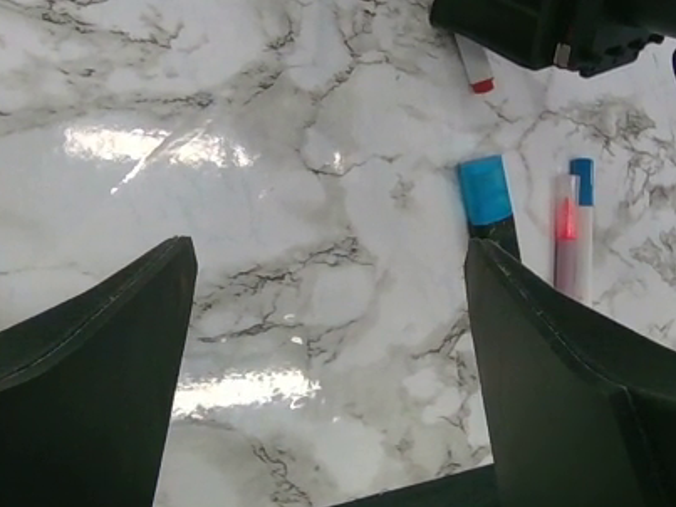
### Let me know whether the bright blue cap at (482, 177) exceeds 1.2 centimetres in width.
yes

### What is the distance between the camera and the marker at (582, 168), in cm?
roughly 40.6 centimetres

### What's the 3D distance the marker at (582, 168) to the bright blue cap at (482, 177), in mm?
roughly 98 millimetres

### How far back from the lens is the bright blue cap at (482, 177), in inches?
roughly 13.5 inches

